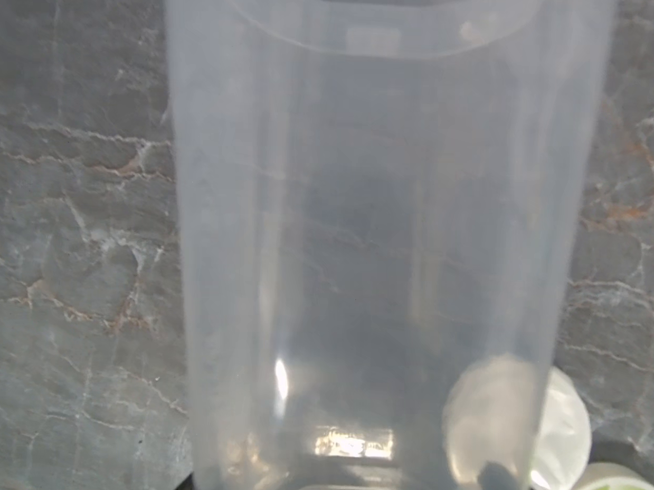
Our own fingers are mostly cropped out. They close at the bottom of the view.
fingertip-to-container at pixel (387, 93) distance - 110 mm
